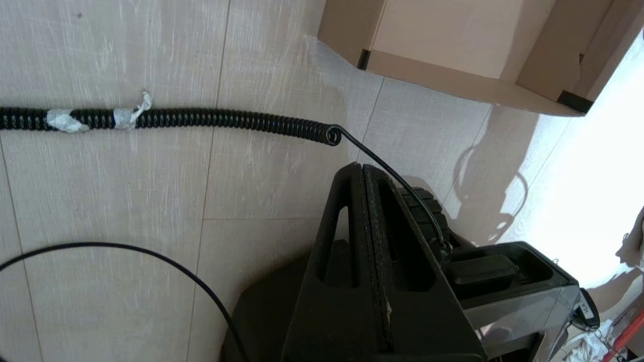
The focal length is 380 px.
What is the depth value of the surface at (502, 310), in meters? The surface at (502, 310) sits about 0.385 meters away.
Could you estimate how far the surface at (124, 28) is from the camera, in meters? 0.356 meters from the camera.
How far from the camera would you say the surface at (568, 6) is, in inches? Roughly 18.9 inches from the viewpoint.
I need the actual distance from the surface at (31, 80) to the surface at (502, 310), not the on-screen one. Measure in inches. Just about 20.0 inches.
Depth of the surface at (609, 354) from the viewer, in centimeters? Depth: 129.3 centimeters.
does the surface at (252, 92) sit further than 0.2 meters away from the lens Yes
